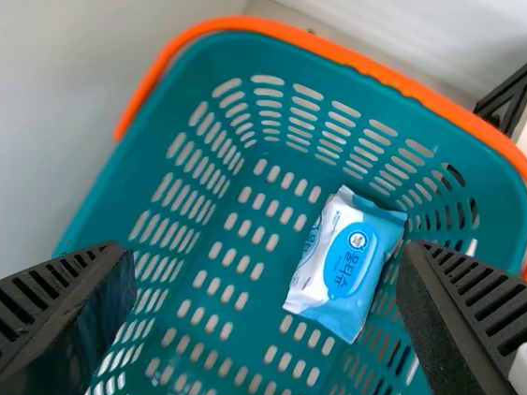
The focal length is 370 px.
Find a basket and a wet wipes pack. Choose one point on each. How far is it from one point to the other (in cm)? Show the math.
Basket: pixel (236, 56), depth ≈ 25.9 cm
Wet wipes pack: pixel (343, 263), depth ≈ 36.6 cm
Difference across the image ≈ 18.4 cm
Depth difference = 36.6 - 25.9 = 10.7 cm
Distance = √(difference across the image² + depth difference²) = √(18.4² + 10.7²) = 21.3 cm
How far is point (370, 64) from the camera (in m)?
0.247
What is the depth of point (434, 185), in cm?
31.9
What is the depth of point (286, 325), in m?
0.409
